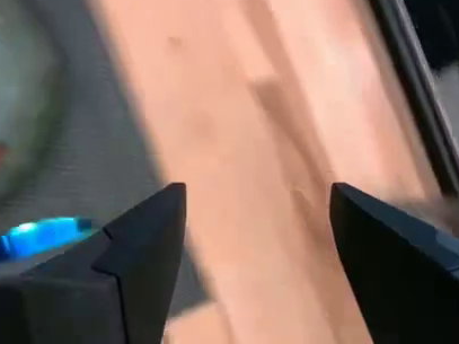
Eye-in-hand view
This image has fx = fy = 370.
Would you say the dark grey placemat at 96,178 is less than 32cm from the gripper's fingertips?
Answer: yes
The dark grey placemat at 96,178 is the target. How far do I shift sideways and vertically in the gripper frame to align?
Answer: 12.2cm to the left, then 7.3cm down
